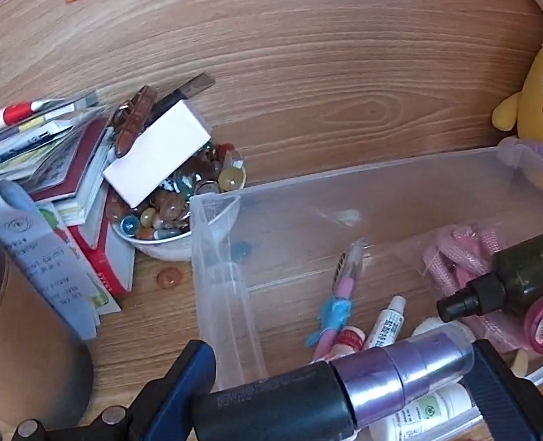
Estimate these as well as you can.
**how about the black-and-purple bottle @ x=335, y=402, is it farther than 6 in from the camera**
nope

**Locate the dark green spray bottle and estimate the distance from the camera (inches).**
x=520, y=276, 5.8 in

**How do the small tube @ x=388, y=324 and point x=78, y=333 compare, which is closer to the camera?**
the small tube @ x=388, y=324

**If I'm looking through this camera, how far away is point x=419, y=214 (inches)?**
roughly 9.5 in

